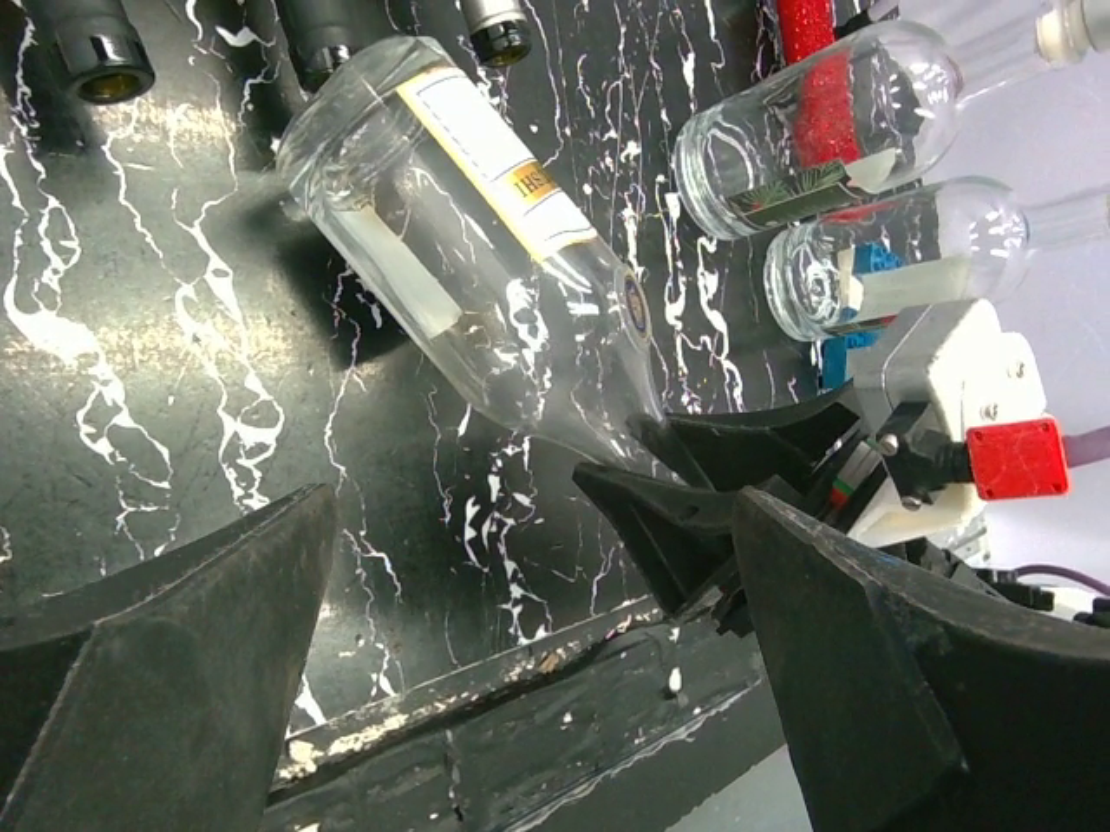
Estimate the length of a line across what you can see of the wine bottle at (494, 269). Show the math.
Actual span: about 8.4 cm
Opposite edges: (413, 338), (573, 203)
Span in pixels = sqrt((573 - 413)^2 + (338 - 203)^2) = 209 px
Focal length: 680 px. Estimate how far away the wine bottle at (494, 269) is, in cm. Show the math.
Distance = focal length * actual span / span in pixels = 680 * 8.4 / 209 = 27.3 cm
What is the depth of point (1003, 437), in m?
0.159
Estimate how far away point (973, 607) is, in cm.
8.3
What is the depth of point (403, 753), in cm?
32.4
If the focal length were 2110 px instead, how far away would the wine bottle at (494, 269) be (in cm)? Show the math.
Distance = focal length * actual span / span in pixels = 2110 * 8.4 / 209 = 84.8 cm
